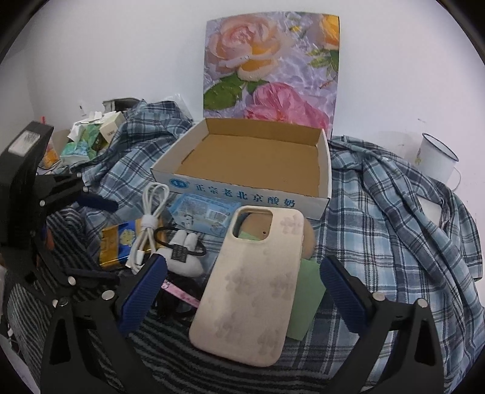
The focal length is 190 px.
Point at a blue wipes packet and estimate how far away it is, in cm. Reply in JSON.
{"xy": [206, 212], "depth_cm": 19.7}
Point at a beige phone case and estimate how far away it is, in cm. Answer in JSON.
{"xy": [258, 288], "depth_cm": 13.3}
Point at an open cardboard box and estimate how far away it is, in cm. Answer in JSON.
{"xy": [242, 191], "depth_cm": 21.4}
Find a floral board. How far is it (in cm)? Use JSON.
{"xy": [273, 67], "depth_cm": 29.4}
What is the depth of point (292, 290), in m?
0.127
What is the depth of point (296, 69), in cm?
28.0
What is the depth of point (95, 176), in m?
0.286
